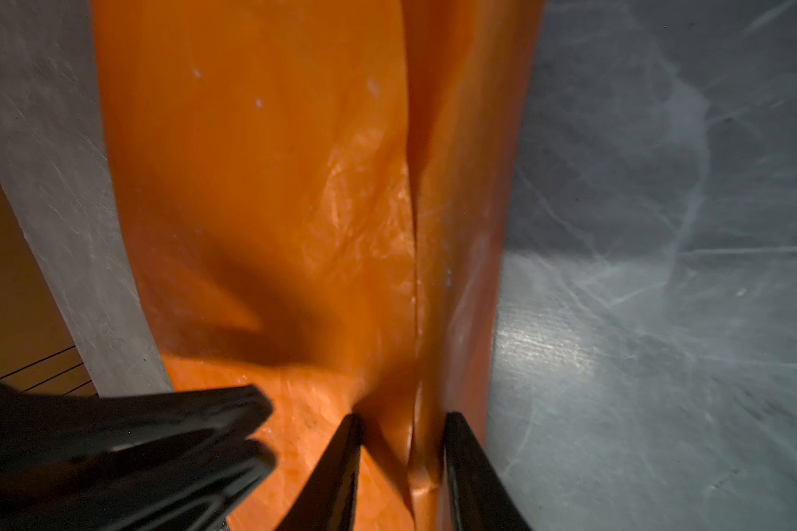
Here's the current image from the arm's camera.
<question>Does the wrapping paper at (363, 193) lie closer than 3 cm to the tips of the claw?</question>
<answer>No</answer>
